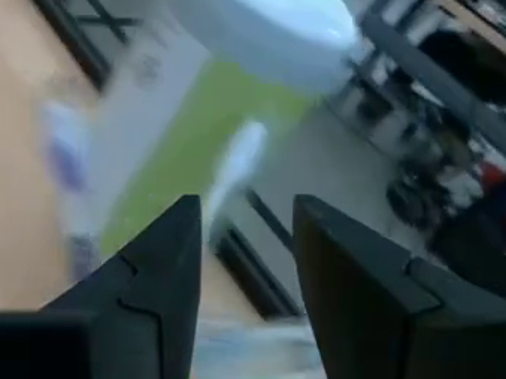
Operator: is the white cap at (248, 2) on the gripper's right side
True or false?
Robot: true
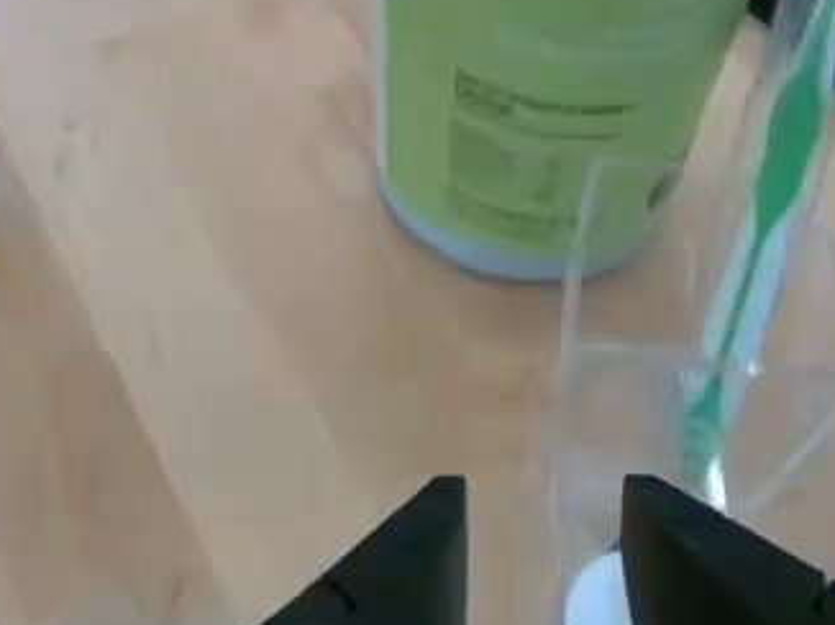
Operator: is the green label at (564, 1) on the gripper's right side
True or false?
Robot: true
